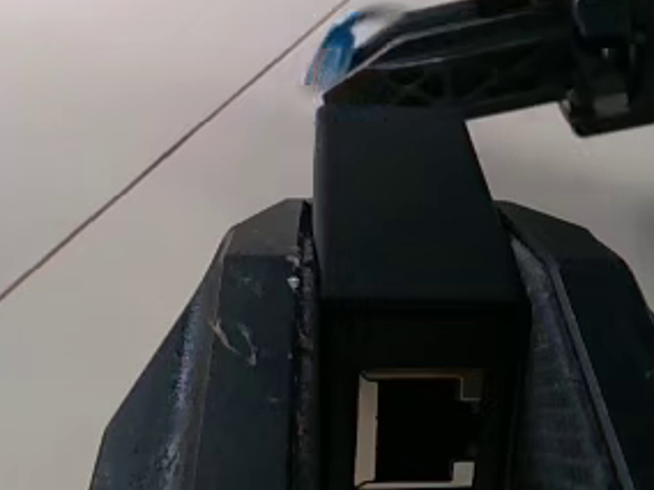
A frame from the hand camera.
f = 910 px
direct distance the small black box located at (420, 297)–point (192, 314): 19 mm
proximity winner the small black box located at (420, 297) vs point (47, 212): The small black box located at (420, 297)
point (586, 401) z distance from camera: 65 mm
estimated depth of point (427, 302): 71 mm
